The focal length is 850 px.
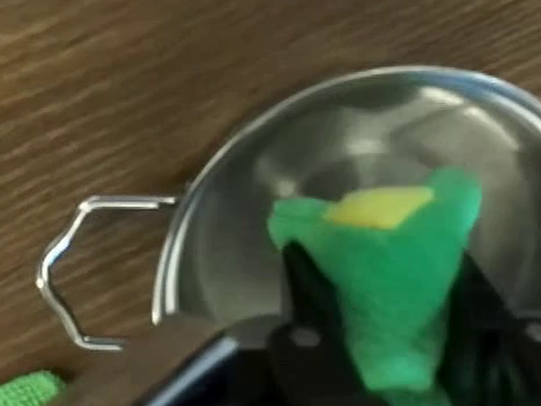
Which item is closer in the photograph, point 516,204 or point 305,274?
point 305,274

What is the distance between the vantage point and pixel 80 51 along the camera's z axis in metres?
0.193

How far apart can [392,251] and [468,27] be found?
74 mm

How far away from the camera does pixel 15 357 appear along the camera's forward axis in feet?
0.717

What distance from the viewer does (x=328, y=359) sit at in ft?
0.395

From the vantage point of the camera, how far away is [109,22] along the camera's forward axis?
0.191m

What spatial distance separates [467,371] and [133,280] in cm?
9.9

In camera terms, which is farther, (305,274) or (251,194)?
(251,194)

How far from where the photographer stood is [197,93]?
7.83 inches

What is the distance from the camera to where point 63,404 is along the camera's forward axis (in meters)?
0.110

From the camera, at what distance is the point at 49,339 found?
218 millimetres

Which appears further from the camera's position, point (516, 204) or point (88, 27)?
point (516, 204)

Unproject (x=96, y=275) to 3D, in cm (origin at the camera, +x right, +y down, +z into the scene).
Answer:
(-4.4, 1.8, 21.3)

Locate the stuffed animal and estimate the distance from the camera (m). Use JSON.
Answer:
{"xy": [386, 302], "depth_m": 0.151}

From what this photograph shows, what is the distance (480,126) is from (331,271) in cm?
7.2

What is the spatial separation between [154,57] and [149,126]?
1.7 centimetres

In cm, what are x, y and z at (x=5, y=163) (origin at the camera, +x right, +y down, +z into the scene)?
(-6.3, -0.9, 20.0)

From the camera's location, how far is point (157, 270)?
0.699ft
